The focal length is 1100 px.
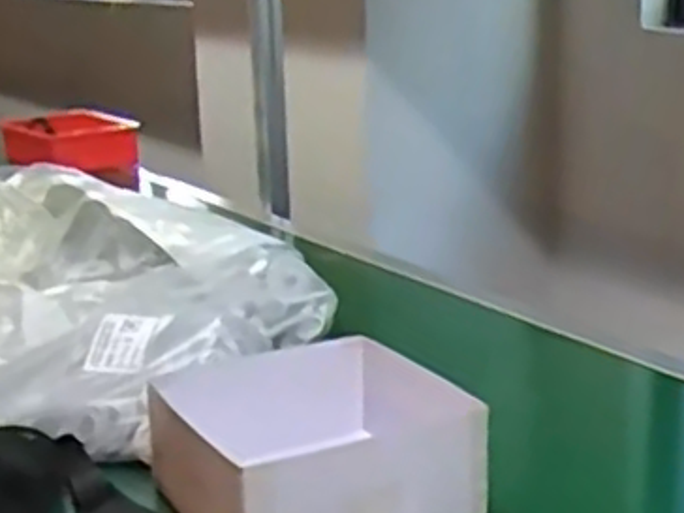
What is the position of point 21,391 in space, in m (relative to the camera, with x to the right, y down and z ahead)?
(-0.282, 0.120, 1.004)

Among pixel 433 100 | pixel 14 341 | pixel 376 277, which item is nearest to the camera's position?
pixel 14 341

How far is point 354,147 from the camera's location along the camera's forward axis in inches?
81.80

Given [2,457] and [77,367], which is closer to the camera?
[2,457]

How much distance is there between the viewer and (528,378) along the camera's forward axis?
235.2cm

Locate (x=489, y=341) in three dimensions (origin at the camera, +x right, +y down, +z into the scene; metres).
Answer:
(0.307, 0.176, 2.277)

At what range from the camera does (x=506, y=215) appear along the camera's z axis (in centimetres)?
245.4

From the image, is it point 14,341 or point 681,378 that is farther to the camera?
point 681,378

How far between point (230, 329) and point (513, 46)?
1492 millimetres

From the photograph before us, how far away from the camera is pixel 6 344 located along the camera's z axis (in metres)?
0.985

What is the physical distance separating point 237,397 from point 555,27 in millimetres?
1680

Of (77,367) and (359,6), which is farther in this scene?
(359,6)

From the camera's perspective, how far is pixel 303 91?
187.4cm

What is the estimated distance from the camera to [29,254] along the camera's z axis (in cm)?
130.4

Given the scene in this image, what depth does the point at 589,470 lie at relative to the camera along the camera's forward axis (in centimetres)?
243.8

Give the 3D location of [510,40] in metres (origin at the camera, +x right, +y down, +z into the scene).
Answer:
(0.361, -0.465, 2.345)

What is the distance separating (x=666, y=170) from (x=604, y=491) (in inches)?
29.88

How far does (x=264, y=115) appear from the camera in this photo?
5.984 ft

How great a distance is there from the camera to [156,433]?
0.911 metres

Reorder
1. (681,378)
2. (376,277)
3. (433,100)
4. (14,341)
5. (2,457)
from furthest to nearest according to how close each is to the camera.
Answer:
(681,378)
(433,100)
(376,277)
(14,341)
(2,457)

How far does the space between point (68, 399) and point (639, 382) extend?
5.968ft

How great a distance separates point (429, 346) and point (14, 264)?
1.050 metres

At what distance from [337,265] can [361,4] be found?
20.39 inches
